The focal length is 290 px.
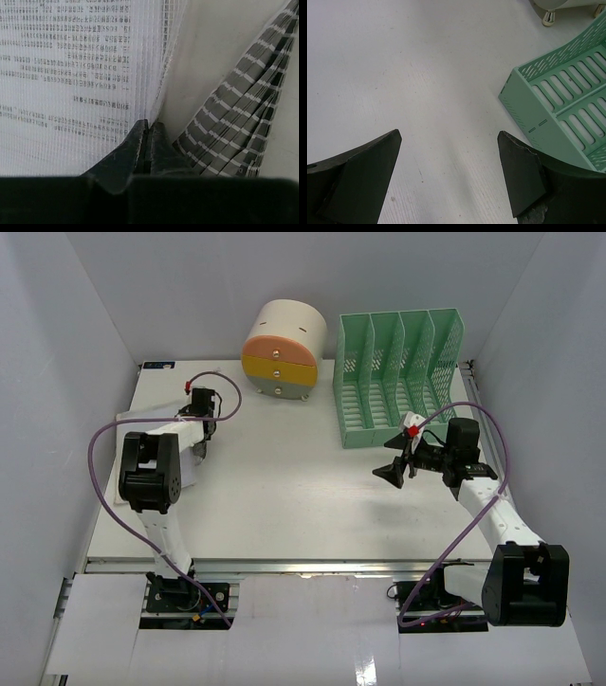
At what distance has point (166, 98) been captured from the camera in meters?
0.147

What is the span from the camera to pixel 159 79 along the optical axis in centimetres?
14.7

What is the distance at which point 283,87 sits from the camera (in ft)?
0.406

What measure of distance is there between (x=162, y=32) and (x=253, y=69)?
0.047 meters

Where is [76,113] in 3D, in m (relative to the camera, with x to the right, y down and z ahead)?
(-0.043, 0.001, 0.176)

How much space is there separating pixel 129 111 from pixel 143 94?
0.042 feet

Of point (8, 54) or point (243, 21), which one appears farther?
point (8, 54)

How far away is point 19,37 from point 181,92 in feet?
0.374

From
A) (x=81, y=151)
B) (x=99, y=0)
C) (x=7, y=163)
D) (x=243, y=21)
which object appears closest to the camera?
(x=243, y=21)

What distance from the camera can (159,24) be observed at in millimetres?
142

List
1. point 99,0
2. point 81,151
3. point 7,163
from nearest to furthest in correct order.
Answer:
point 99,0, point 81,151, point 7,163

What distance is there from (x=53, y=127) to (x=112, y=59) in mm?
62

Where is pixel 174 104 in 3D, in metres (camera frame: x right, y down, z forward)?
(0.013, -0.004, 0.146)

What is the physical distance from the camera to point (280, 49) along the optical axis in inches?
4.59

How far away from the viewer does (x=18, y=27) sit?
18.6 cm

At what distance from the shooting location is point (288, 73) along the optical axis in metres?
0.122

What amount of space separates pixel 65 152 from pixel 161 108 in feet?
0.241

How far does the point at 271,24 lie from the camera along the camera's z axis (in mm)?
117

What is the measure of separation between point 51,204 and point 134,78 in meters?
0.123

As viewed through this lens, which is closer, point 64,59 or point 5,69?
point 64,59

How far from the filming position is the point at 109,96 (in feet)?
0.533

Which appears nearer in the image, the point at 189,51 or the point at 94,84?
the point at 189,51

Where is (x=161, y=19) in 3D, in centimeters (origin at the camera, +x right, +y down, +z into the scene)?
(0.6, -4.5, 14.0)
